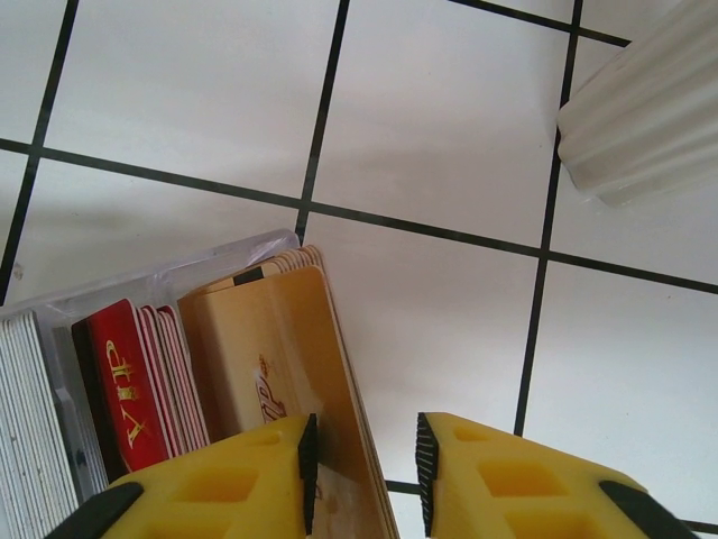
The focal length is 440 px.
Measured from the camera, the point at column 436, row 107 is 7.1in away.
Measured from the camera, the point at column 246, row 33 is 6.8in away.
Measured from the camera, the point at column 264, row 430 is 3.2in away.
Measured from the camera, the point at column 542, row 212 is 7.2in away.
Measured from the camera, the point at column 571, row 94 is 7.4in away.
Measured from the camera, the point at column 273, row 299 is 3.9in away.
